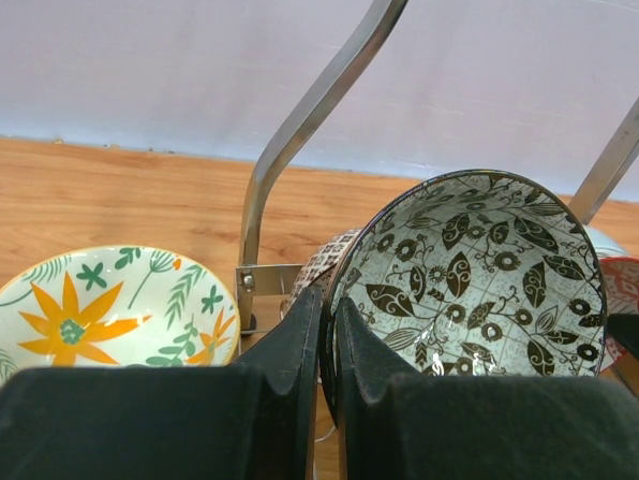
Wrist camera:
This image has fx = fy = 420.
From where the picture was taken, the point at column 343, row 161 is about 56 cm away.
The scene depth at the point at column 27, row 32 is 42 cm.
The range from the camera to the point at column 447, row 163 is 58 cm.
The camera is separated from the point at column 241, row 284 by 28 cm.
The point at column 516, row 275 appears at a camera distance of 18 cm.
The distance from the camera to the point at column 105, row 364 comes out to 24 cm.
